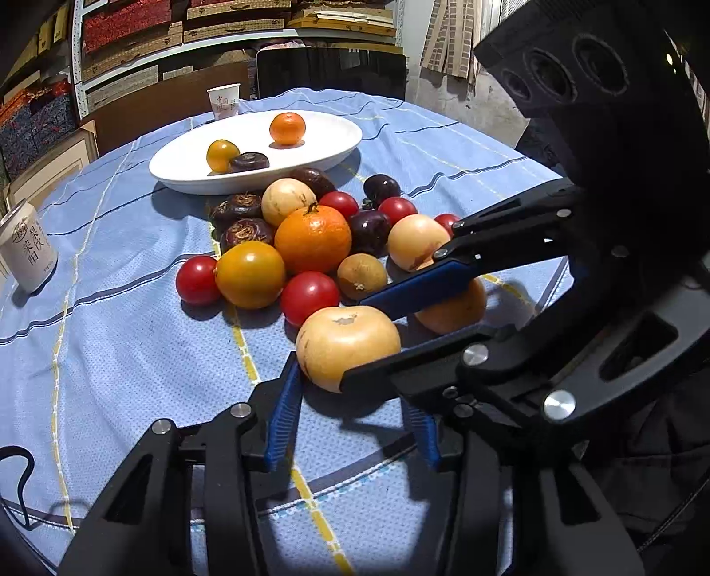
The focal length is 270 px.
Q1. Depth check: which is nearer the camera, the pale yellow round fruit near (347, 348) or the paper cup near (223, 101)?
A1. the pale yellow round fruit

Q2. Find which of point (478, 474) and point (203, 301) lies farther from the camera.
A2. point (203, 301)

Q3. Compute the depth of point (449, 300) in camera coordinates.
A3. 12.6 centimetres

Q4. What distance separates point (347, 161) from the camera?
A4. 29.3 centimetres

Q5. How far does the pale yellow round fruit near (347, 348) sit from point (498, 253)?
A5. 7.9 centimetres

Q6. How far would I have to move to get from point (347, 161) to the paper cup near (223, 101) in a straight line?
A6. 37.5 centimetres

